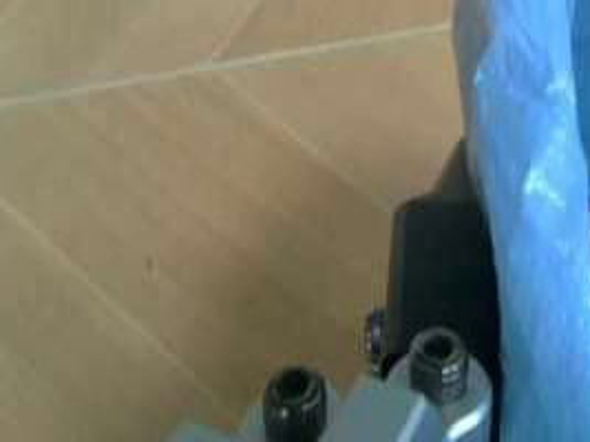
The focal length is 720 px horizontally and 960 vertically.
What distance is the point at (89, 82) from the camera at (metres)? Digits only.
0.542
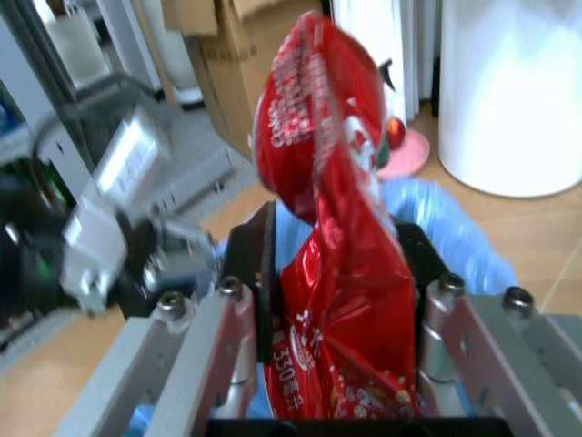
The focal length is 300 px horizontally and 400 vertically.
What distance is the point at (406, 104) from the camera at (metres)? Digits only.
0.971
